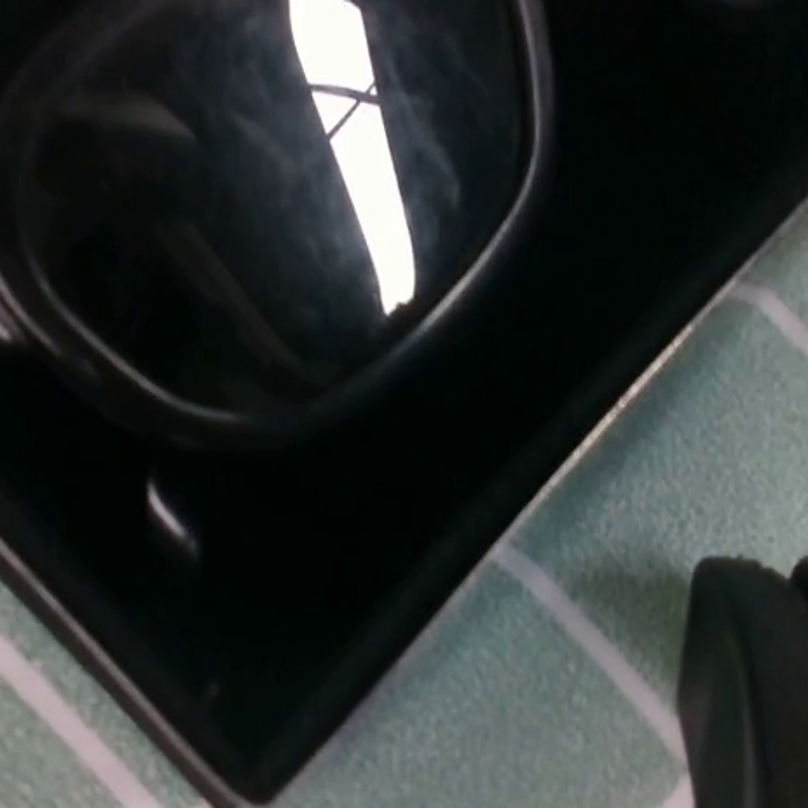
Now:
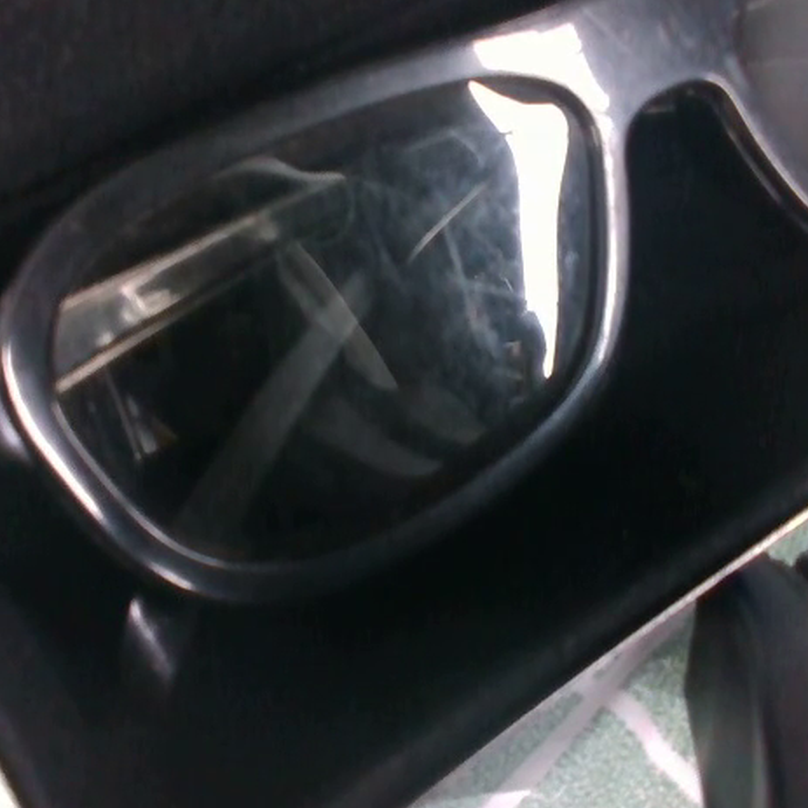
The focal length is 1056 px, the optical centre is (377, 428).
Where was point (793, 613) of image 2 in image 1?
on the gripper
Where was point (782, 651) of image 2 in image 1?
on the gripper
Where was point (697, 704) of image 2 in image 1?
on the gripper
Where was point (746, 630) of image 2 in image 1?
on the gripper
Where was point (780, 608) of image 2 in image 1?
on the gripper
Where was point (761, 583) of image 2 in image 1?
on the gripper
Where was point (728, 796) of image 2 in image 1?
on the gripper
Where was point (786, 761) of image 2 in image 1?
on the gripper
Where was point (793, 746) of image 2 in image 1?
on the gripper
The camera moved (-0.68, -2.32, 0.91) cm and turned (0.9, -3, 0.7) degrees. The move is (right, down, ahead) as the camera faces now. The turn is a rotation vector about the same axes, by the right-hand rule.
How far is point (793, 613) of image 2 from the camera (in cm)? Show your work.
Same point in image 1: it moves with the camera, so can't triangulate
Depth ≈ 9.8 cm
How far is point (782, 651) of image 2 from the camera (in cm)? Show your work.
Same point in image 1: it moves with the camera, so can't triangulate
Depth ≈ 9.2 cm
